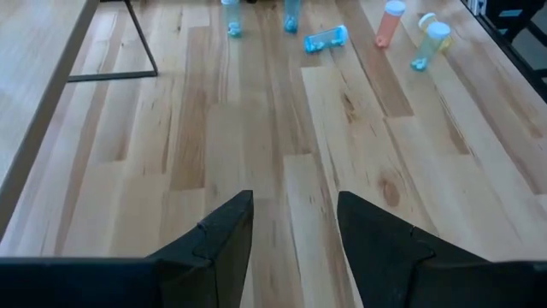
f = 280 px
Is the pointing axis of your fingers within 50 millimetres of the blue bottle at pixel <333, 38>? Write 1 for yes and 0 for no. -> 0
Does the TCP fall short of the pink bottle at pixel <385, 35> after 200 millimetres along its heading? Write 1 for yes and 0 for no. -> 1
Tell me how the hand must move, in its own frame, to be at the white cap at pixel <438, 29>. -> 194 millimetres right, 88 millimetres up, 284 millimetres forward
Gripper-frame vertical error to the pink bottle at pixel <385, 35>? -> 84 millimetres up
